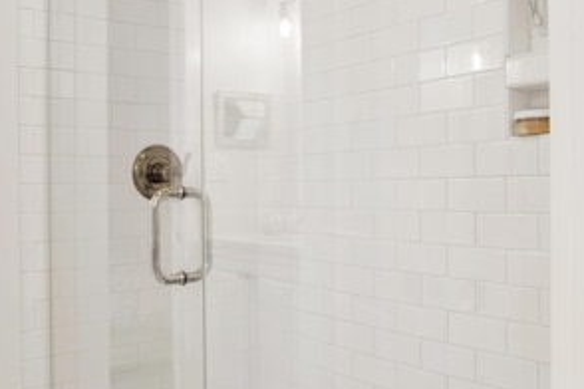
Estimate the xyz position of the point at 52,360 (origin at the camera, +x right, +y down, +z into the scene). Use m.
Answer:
(-0.67, 0.47, 1.72)

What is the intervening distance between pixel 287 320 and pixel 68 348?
64 centimetres

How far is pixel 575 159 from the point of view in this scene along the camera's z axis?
19.9 inches

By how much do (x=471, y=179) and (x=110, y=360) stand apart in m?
1.02

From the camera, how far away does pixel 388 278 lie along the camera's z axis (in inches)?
67.6

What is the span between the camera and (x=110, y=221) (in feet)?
5.40

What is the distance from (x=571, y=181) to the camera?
51cm

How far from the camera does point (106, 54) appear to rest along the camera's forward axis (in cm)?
165

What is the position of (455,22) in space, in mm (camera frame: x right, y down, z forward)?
(378, -404, 1559)

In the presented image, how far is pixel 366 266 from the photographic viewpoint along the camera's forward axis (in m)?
1.77

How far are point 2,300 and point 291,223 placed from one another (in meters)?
0.84

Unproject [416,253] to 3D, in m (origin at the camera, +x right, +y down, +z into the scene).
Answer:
(0.31, 0.15, 1.65)

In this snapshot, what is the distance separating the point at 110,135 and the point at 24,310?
54 cm

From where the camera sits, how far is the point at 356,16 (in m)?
1.80

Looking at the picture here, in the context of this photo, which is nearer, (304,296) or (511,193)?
(511,193)

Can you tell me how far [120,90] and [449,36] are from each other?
2.73 ft

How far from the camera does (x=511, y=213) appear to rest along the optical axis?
1457mm

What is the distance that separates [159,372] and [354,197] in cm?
71

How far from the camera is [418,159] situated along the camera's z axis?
5.39 feet

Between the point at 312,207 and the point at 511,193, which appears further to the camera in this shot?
the point at 312,207

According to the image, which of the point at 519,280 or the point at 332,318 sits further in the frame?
the point at 332,318
